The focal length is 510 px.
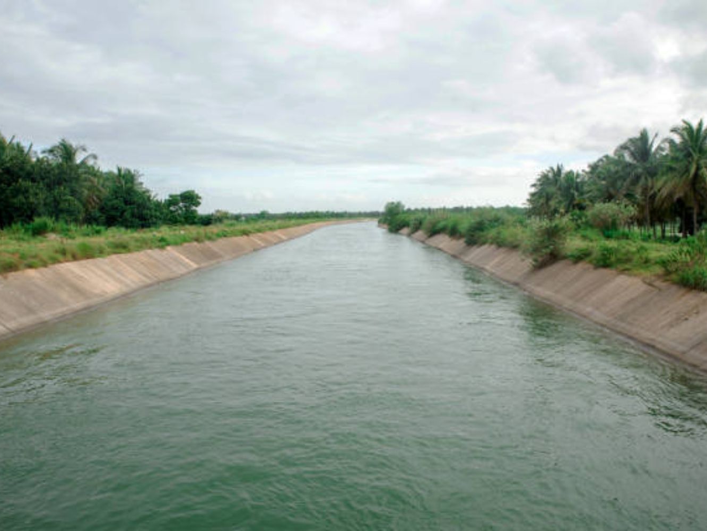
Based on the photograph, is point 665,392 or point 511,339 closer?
point 665,392

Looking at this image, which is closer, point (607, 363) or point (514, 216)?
point (607, 363)

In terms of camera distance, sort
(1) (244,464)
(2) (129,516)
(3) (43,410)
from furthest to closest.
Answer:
(3) (43,410) > (1) (244,464) > (2) (129,516)

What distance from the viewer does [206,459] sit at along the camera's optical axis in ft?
27.6

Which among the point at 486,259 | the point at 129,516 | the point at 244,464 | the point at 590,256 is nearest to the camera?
the point at 129,516

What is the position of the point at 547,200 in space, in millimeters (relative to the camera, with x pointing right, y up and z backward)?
(26493, 8877, -70300)

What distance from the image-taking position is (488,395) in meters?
11.6

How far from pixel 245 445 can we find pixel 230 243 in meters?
50.4

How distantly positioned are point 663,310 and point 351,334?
32.7 ft

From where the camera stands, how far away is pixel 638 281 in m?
19.0

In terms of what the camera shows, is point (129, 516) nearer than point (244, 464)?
Yes

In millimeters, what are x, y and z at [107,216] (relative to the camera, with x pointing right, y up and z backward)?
(-29030, 5795, -59276)

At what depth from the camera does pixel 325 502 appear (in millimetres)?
7230

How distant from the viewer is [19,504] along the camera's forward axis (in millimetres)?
7034

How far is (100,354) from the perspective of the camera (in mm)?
14774

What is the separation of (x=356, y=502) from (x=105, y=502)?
3.57 meters

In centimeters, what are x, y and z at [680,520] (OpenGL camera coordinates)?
(442, -345, -701)

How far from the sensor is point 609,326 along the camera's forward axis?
1821 centimetres

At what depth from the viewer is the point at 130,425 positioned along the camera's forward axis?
31.9 ft

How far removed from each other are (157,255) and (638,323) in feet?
100

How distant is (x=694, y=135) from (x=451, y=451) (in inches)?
1687

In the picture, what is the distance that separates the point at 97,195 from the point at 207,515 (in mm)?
63160

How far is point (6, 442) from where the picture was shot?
8971 mm
